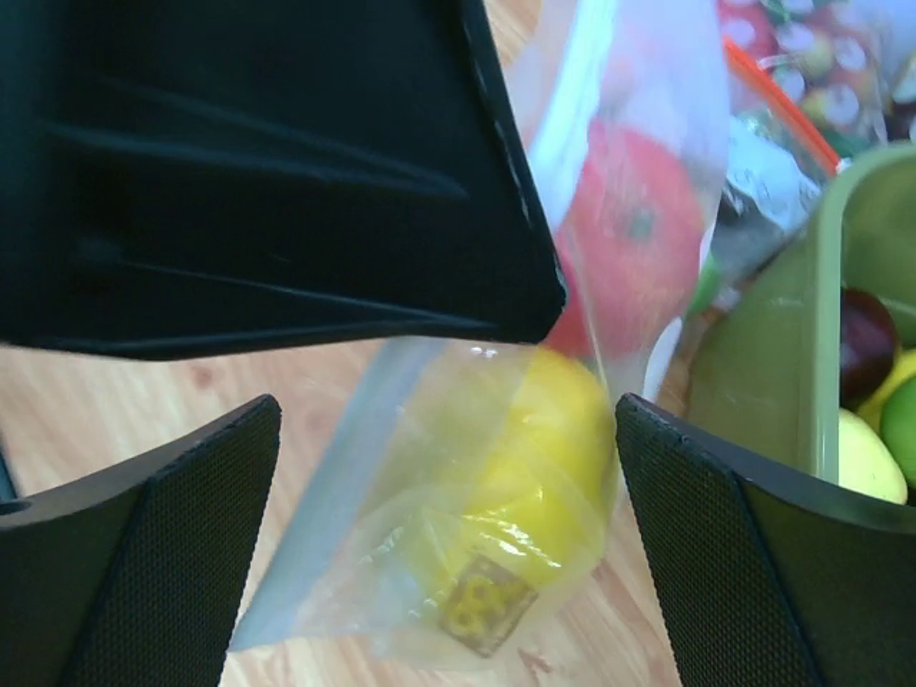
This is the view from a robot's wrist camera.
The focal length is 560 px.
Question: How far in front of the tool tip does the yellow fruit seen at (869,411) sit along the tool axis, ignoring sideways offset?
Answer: 9.1cm

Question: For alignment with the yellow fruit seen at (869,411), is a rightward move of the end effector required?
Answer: Yes

